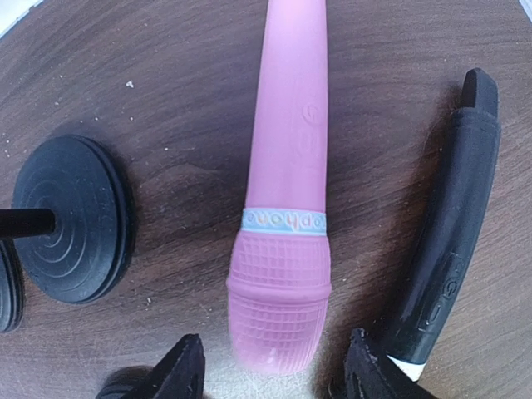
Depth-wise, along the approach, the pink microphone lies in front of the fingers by 0.023 m.
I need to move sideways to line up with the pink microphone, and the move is 0.002 m right.
